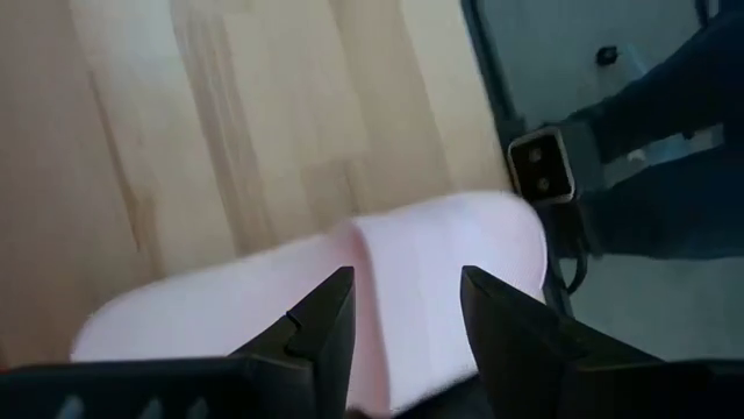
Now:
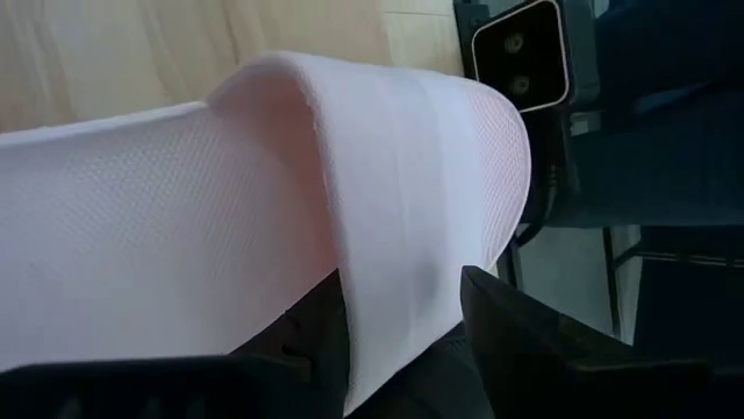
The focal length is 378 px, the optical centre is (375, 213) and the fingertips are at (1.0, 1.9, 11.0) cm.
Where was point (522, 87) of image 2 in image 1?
[545, 185]
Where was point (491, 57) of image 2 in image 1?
[521, 163]
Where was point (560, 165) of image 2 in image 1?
[583, 238]
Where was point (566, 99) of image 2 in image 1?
[574, 197]
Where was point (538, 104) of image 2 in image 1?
[558, 195]
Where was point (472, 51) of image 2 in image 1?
[509, 157]
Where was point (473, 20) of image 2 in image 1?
[511, 133]
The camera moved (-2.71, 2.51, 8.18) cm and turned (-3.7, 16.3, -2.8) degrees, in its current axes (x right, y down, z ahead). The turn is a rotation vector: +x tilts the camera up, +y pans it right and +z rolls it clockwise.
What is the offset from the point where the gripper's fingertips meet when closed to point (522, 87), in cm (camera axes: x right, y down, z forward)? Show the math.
In image 1: (545, 185)
Lens distortion: small
With the camera's turn undone = (545, 185) rotated by (3.7, -16.3, 2.8) degrees = (430, 169)
Shift in x = 430 - 522 = -92 px
Pixels from centre = 430 - 375 = 55 px
Depth = (focal length · move right - pixels from centre · move ahead) / shift = (378 · (-2.71) - 55 · 8.18) / (-92) = (-1024.38 - 449.9) / (-92) = -1474.28 / (-92) = 16.0 cm
Right of the camera = (x - centre x) · depth / focal length = (522 - 375) · 16.0 / 378 = 6.2 cm
Down from the camera = (y - centre y) · depth / focal length = (87 - 213) · 16.0 / 378 = -5.3 cm
Offset = (right, down, depth) - fingertips = (6.2, -5.3, 16.0) - (1.0, 1.9, 11.0) = (5.2, -7.2, 5.0) cm
Between the fingers? no
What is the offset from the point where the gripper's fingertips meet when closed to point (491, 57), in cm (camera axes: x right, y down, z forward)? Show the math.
In image 1: (521, 163)
Lens distortion: small
With the camera's turn undone = (521, 163) rotated by (3.7, -16.3, 2.8) degrees = (410, 146)
Shift in y = 146 - 57 = 89 px
Pixels from centre = 146 - 213 = -67 px
Depth = (focal length · move down - pixels from centre · move ahead) / shift = (378 · 2.51 - (-67) · 8.18) / 89 = (948.78 - (-548.06)) / 89 = 1496.84 / 89 = 16.8 cm
Right of the camera = (x - centre x) · depth / focal length = (491 - 375) · 16.8 / 378 = 5.2 cm
Down from the camera = (y - centre y) · depth / focal length = (57 - 213) · 16.8 / 378 = -6.9 cm
Offset = (right, down, depth) - fingertips = (5.2, -6.9, 16.8) - (1.0, 1.9, 11.0) = (4.2, -8.8, 5.8) cm
Between the fingers? no
